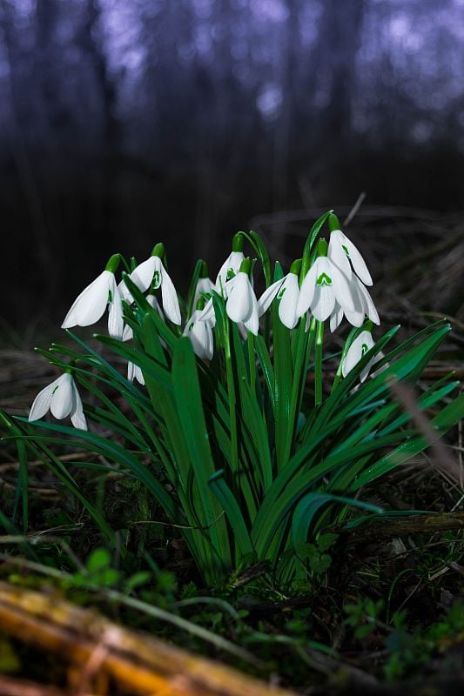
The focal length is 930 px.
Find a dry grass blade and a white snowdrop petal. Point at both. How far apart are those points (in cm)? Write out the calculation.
Dry grass blade: pixel (427, 431), depth ≈ 27.2 cm
White snowdrop petal: pixel (170, 298), depth ≈ 37.8 cm
Offset in the image plane ≈ 9.3 cm
Depth offset = 37.8 − 27.2 = 10.6 cm
Straight-line distance = √(offset in the image plane² + depth offset²) = √(9.3² + 10.6²) = 14.1 cm
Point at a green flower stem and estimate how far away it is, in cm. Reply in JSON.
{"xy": [231, 395], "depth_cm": 36.4}
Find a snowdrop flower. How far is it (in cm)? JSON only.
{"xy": [98, 302], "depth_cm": 36.8}
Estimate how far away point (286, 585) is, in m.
0.383
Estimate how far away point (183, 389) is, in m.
0.348
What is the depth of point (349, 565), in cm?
40.0
